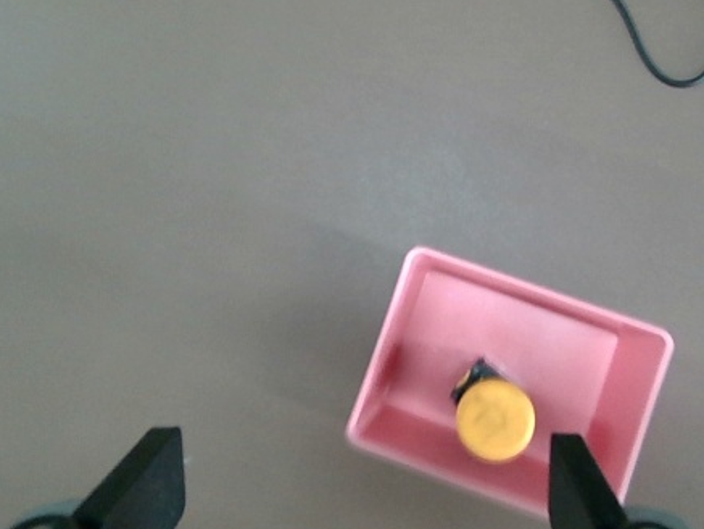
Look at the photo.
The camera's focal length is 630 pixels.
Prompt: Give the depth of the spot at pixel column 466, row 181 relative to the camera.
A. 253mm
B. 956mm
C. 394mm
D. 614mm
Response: C. 394mm

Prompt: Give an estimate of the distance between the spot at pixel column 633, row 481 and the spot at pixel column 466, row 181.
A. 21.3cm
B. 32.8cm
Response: A. 21.3cm

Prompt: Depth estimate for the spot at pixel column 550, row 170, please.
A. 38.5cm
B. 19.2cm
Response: A. 38.5cm

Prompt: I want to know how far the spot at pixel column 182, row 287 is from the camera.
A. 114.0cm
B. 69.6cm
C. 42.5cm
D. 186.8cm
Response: C. 42.5cm

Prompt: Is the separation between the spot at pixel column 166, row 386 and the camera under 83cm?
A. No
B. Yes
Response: B. Yes

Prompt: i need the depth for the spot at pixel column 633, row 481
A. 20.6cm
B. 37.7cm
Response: B. 37.7cm

